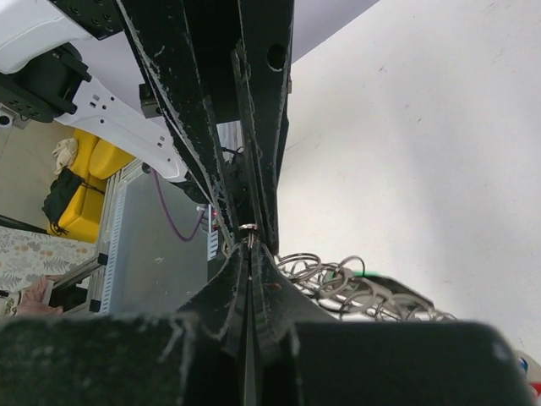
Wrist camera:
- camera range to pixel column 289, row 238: 0.577 m
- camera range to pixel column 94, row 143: 2.622 m
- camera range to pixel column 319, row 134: 0.626 m
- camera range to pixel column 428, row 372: 0.030 m
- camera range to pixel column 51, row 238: 2.365 m
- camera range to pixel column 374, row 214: 0.502 m
